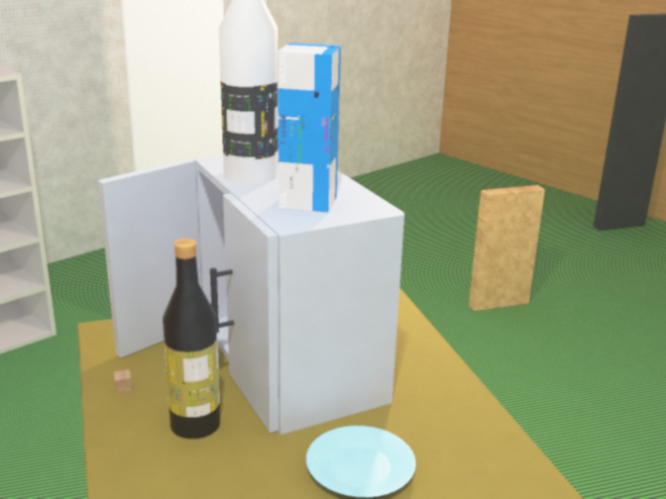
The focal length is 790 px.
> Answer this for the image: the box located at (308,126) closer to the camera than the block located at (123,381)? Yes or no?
yes
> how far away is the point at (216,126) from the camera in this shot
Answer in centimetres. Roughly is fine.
roughly 271 centimetres
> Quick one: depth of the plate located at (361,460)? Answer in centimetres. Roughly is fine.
roughly 113 centimetres
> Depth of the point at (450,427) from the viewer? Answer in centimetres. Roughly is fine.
roughly 121 centimetres
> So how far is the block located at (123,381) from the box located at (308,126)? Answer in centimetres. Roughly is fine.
roughly 52 centimetres
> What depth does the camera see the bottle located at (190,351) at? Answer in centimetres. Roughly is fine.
roughly 111 centimetres
